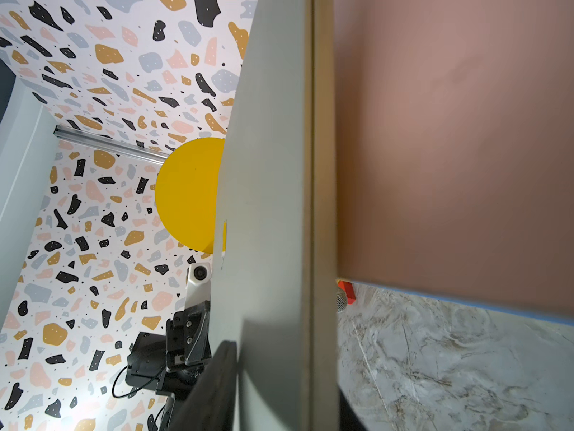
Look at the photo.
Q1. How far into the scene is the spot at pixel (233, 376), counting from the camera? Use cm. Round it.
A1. about 9 centimetres

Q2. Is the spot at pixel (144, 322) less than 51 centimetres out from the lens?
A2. no

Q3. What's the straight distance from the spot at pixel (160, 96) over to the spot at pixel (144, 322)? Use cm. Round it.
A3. about 61 centimetres

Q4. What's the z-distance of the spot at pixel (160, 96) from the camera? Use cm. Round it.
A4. about 50 centimetres

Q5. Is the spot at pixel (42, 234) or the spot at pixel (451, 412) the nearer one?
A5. the spot at pixel (451, 412)

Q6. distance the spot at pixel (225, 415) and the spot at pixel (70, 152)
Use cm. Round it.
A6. about 92 centimetres

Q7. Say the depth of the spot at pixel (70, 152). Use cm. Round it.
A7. about 69 centimetres

